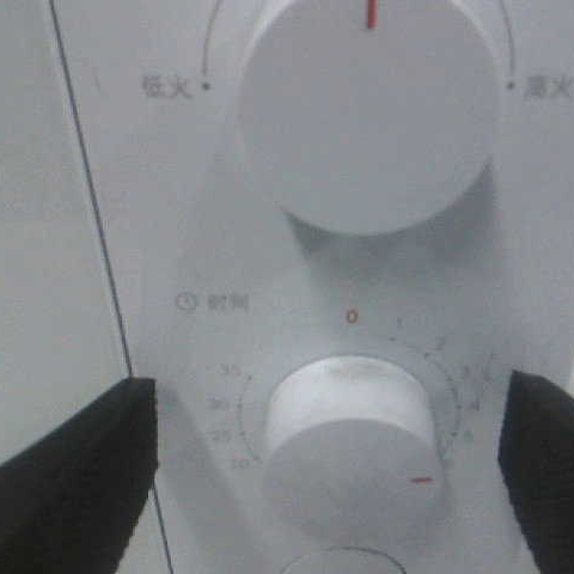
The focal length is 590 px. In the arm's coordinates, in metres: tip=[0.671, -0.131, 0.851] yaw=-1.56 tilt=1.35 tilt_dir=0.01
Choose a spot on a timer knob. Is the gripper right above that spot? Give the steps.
Timer knob: pixel (349, 450)
Going straight down, the gripper lands at: (331, 418)
Gap right in the picture ~ 0.003 m
Gap up in the picture ~ -0.008 m
Picture right, in the arm's axes = (cos(yaw), sin(yaw)) = (cos(-1.56), sin(-1.56)) = (0.011, -1.000)
Picture up, in the arm's axes = (-sin(yaw), cos(yaw)) = (1.000, 0.011)
Move = gap right * picture right + gap up * picture up = 0.003 * (0.011, -1.000) + (-0.008) * (1.000, 0.011) = (-0.008, -0.003) m
Goal = tip + move = (0.671, -0.131) + (-0.008, -0.003) = (0.663, -0.134) m
Length of the move = sqrt((-0.008)**2 + (-0.003)**2) = 0.009 m
Lined up (within 0.02 m)? 0.009 < 0.02, so yes
